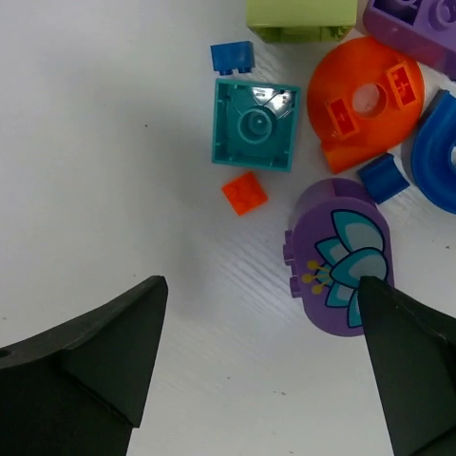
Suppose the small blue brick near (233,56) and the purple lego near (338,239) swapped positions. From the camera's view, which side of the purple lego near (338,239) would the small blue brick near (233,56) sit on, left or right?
right
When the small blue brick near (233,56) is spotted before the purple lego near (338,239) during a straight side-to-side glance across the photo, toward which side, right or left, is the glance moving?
right
